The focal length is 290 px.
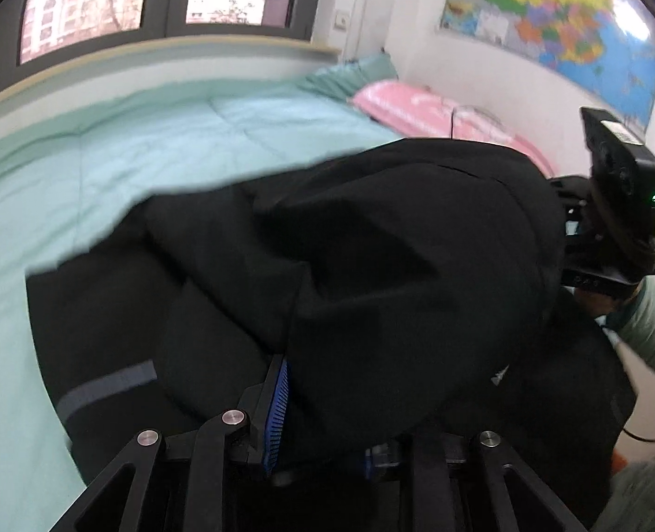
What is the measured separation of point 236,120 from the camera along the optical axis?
627 millimetres

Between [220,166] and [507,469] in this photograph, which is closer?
[507,469]

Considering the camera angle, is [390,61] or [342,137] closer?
[342,137]

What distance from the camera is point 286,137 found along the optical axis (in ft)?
1.924

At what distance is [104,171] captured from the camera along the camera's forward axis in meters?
0.367

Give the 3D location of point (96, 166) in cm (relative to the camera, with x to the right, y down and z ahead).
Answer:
(-41.9, -19.3, 37.5)

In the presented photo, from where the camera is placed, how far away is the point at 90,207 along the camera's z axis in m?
0.295

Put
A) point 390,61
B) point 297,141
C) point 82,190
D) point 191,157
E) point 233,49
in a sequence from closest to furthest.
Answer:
point 82,190 < point 191,157 < point 297,141 < point 233,49 < point 390,61

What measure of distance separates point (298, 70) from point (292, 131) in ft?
1.748

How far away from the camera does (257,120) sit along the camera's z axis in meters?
0.641

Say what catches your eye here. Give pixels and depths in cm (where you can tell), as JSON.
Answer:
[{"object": "black garment", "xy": [373, 268]}, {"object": "green quilt", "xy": [118, 157], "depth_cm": 41.1}]

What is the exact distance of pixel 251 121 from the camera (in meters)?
0.631

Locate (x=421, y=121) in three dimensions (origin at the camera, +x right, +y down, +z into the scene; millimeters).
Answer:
(273, -423, 729)

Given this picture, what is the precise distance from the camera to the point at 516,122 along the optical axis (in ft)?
2.585

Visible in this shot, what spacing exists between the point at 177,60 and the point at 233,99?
0.792 ft

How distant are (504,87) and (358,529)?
48.66 inches

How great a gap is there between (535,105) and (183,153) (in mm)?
1105

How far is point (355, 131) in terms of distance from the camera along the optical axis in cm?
70.7
